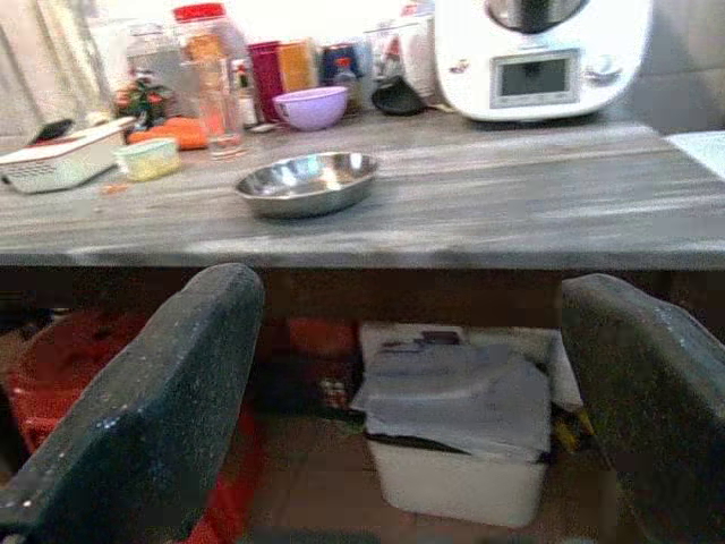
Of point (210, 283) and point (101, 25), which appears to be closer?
point (210, 283)

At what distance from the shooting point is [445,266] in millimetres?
354

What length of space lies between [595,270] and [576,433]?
69.8cm

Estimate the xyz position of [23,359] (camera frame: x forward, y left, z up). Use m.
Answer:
(0.763, 0.563, -0.157)

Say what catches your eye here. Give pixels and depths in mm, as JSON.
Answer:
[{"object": "bowl", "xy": [305, 183], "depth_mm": 514}]

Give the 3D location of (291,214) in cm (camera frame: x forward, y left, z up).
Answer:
(43.5, 6.6, 4.8)

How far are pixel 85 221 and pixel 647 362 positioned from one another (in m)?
0.594

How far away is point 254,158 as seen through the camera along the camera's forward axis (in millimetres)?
712

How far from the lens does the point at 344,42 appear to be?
916 mm

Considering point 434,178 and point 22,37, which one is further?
point 22,37

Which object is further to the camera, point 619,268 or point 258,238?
point 258,238

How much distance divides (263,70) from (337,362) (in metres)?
0.650

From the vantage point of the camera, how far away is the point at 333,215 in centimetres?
44.0

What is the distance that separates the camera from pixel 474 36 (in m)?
0.683

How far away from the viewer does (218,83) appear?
0.685m

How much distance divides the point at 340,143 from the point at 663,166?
1.456 feet

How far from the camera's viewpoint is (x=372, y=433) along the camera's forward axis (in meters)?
0.810

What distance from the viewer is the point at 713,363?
0.206 ft
